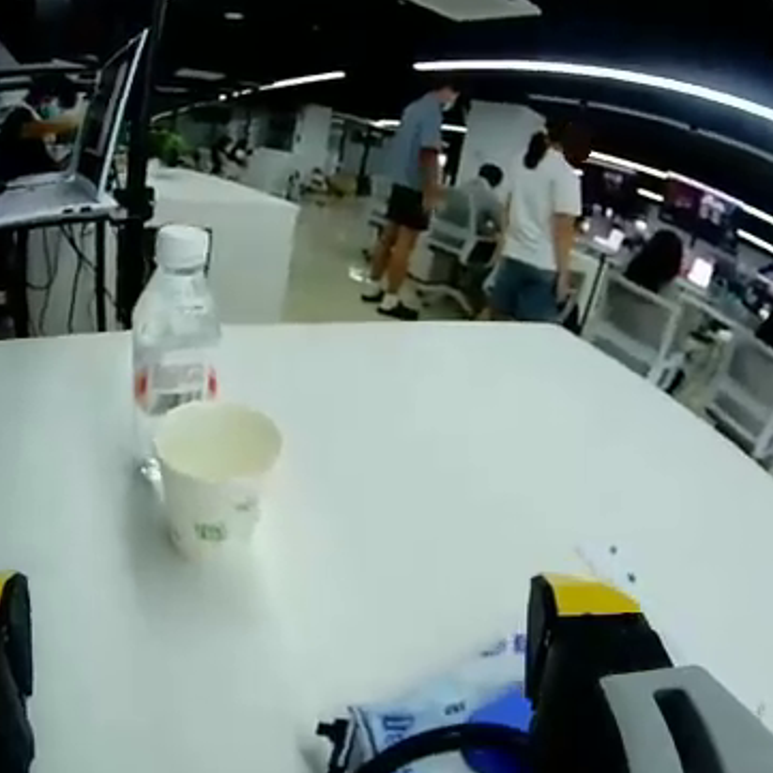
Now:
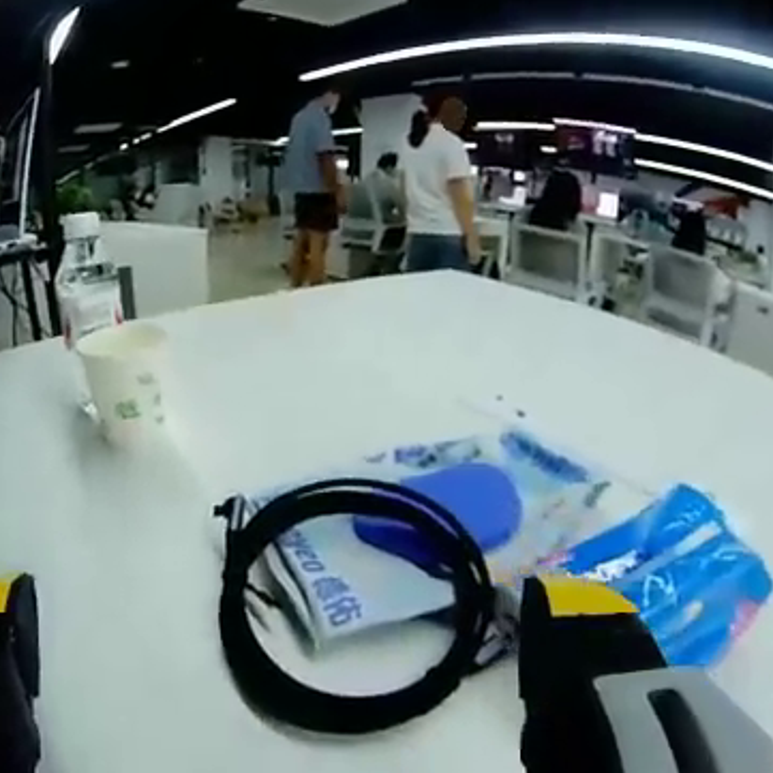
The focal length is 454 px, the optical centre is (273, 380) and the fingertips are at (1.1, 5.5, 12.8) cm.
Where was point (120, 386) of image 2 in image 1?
[209, 505]
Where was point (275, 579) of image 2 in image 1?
out of view
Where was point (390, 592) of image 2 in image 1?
out of view
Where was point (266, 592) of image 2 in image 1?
out of view
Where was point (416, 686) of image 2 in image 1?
out of view
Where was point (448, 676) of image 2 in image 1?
out of view
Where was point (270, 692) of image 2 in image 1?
out of view
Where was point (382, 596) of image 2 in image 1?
out of view
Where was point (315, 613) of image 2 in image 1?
out of view
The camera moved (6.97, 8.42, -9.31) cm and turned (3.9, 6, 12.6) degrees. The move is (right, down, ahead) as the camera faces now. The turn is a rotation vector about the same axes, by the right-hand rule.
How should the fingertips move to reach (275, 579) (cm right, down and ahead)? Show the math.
Same point in image 1: out of view, so can't triangulate
Depth by eye ≈ 21.4 cm
Right of the camera ≈ 0.1 cm
Down from the camera ≈ 10.0 cm
Offset = (right, down, depth) - fingertips = (0.1, 10.0, 21.4) - (1.1, 5.5, 12.8) = (-1.0, 4.5, 8.6) cm
Is that point where the fingertips would close? no
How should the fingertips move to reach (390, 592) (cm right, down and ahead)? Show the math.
Same point in image 1: out of view, so can't triangulate
Depth by eye ≈ 19.8 cm
Right of the camera ≈ 5.7 cm
Down from the camera ≈ 10.3 cm
Offset = (right, down, depth) - fingertips = (5.7, 10.3, 19.8) - (1.1, 5.5, 12.8) = (4.6, 4.8, 7.0) cm
Is that point where the fingertips would close? no
